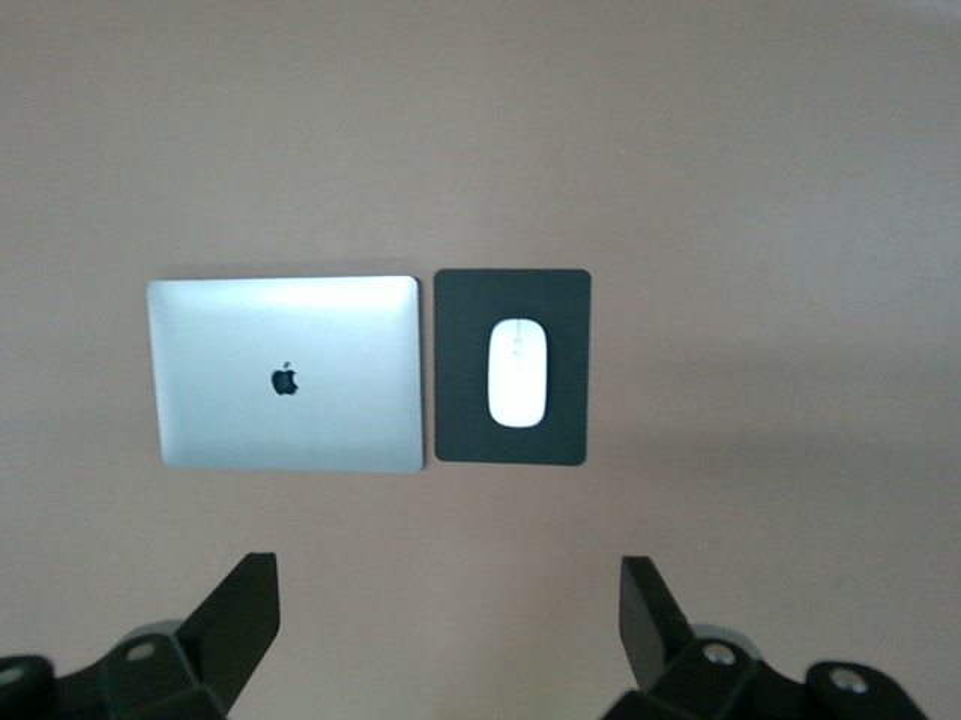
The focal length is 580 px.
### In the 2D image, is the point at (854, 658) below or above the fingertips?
Below.

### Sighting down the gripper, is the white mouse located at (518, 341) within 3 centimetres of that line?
No.

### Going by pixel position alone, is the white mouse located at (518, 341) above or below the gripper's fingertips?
Above.

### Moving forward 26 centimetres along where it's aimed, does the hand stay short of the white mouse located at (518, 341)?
Yes.

